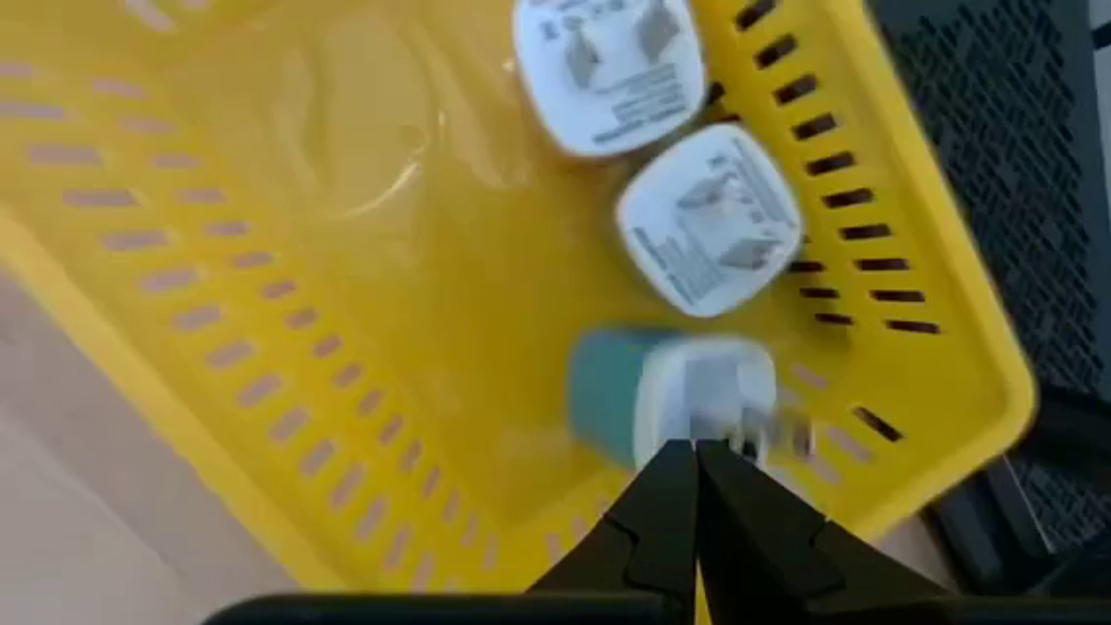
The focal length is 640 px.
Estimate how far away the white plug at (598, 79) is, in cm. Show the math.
Real span ≈ 3.0 cm
Opposite edges: (524, 79), (704, 79)
Apparent span = 704 − 524 = 180 px
Depth = focal length × real span / apparent span = 640 × 3.0 / 180 = 10.7 cm
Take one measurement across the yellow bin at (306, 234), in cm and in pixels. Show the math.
Real span ≈ 14.1 cm
Opposite edges: (36, 295), (994, 295)
Apparent span = 994 − 36 = 958 px
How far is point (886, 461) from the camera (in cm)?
11.6
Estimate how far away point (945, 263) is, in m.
0.104
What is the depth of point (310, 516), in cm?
9.9
